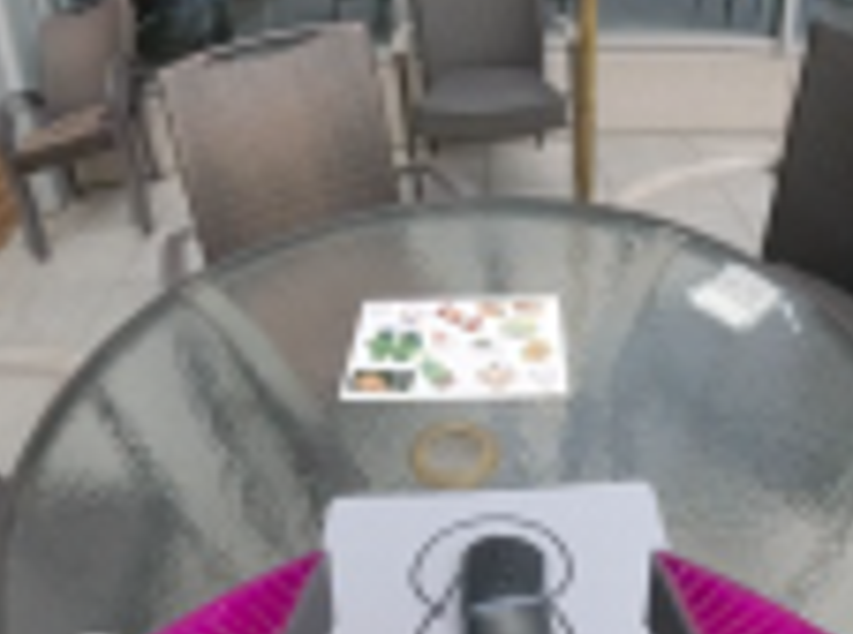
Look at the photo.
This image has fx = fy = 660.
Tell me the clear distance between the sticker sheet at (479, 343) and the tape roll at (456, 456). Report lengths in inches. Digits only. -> 1.8
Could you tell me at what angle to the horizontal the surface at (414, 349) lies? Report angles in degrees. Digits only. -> 1
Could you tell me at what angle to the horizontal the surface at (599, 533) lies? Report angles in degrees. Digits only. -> 1
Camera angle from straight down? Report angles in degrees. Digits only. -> 53
